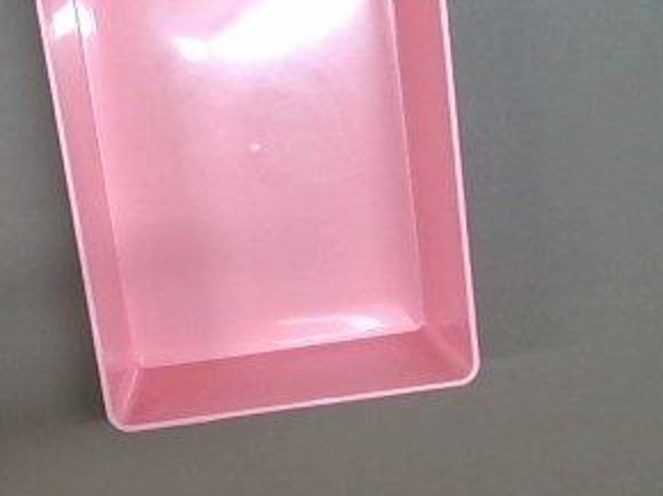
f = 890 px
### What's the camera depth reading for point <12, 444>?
65.1 centimetres.

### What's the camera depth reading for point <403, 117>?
64.1 centimetres.

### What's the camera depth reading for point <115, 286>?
61.5 centimetres.

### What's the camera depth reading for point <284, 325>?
66.2 centimetres.

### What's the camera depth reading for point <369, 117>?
63.9 centimetres.

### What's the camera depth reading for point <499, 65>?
64.6 centimetres.

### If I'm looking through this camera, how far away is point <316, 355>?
64.7 centimetres.

